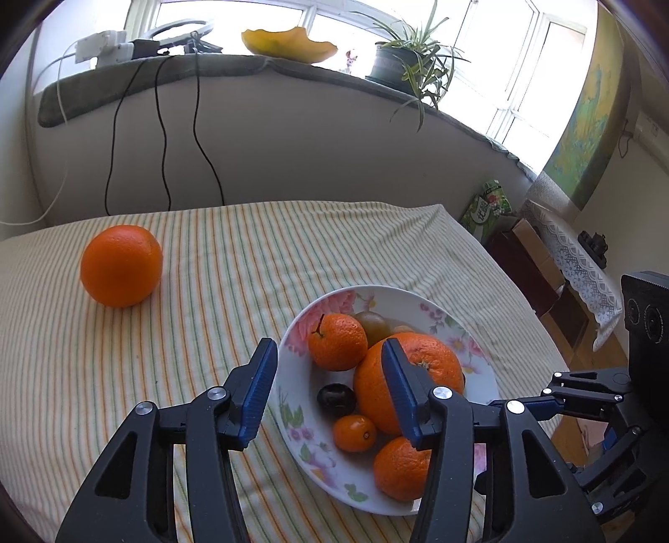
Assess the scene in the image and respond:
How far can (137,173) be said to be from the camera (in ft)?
1.019

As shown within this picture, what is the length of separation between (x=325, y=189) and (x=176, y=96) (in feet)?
1.155

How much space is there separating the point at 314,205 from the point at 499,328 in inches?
11.61

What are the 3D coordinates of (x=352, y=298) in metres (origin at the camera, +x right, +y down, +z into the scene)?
(0.018, 0.017, 0.203)

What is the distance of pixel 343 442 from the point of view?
123 millimetres

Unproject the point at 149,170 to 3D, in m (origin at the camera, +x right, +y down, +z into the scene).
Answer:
(-0.296, -0.176, 0.319)

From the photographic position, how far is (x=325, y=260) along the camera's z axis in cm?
27.1

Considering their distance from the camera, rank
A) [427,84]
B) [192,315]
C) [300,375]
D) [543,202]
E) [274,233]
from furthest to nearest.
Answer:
[543,202]
[427,84]
[274,233]
[192,315]
[300,375]

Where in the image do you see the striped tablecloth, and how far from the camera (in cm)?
(201, 318), 18.3 cm

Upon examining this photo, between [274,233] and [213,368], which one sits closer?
[213,368]

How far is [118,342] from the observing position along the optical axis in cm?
14.2

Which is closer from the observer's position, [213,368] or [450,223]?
[213,368]

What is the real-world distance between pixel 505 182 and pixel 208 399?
1.031 meters

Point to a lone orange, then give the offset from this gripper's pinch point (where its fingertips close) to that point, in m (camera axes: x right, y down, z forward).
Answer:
[121,265], offset (-0.147, -0.043, 0.008)

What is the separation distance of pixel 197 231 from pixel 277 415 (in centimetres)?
21.2

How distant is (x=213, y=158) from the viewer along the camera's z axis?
1.228 feet

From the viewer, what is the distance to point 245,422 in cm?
6.6

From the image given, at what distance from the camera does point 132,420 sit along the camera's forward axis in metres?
0.051

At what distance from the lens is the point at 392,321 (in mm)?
210

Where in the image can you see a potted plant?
(402,63)
